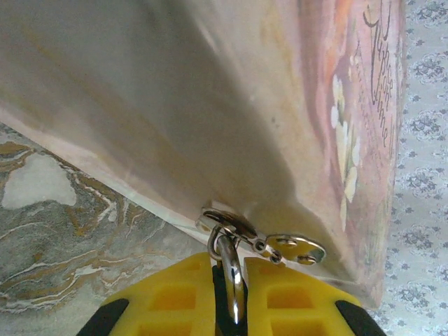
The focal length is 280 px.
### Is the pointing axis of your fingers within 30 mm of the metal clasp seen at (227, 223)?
yes

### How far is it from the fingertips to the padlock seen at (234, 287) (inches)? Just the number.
1.0

